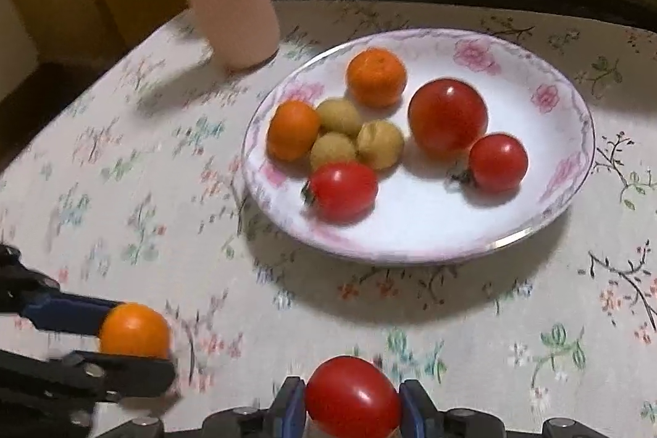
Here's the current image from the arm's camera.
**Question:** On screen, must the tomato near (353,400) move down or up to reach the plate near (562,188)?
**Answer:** up

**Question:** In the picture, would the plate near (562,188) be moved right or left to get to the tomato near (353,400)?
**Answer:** left

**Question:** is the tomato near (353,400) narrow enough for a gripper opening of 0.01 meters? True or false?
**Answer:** false

